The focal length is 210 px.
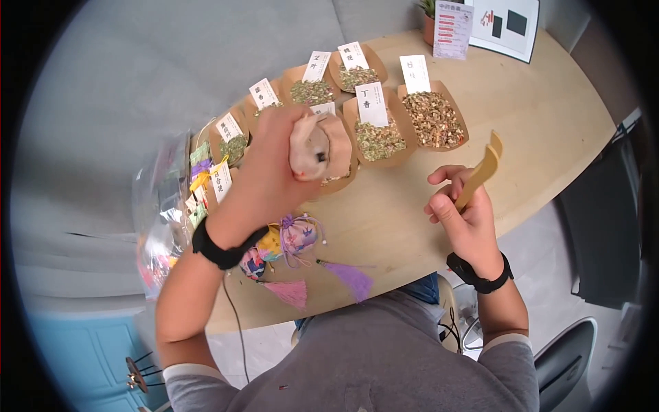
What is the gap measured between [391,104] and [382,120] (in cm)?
4.2

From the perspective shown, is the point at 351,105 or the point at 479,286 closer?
the point at 479,286

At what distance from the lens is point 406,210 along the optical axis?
0.361 metres

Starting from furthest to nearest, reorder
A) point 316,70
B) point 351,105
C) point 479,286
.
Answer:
point 316,70, point 351,105, point 479,286

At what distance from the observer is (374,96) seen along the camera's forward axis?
0.382m

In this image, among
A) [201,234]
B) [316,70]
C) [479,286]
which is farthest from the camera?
[316,70]

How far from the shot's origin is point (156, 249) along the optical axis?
1.328ft

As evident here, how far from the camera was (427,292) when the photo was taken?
460mm

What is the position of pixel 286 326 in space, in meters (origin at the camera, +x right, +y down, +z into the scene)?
(-0.277, 0.666, 1.085)

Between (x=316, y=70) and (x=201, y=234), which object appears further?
(x=316, y=70)

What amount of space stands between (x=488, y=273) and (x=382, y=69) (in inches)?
18.64

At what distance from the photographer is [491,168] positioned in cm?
12.7

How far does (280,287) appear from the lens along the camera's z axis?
393mm

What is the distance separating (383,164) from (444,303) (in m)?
0.433

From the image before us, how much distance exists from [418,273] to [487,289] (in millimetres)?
139

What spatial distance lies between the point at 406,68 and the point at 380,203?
297 mm

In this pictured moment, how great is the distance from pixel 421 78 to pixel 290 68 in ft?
1.087

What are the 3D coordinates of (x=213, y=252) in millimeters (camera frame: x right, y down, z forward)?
(-122, 40, 186)

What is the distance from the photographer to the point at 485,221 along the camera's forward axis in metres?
0.189

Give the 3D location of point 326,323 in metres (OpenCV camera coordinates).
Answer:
(-0.014, 0.209, 0.359)

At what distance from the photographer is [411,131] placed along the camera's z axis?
14.20 inches

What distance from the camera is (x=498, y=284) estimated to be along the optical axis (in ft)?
0.690
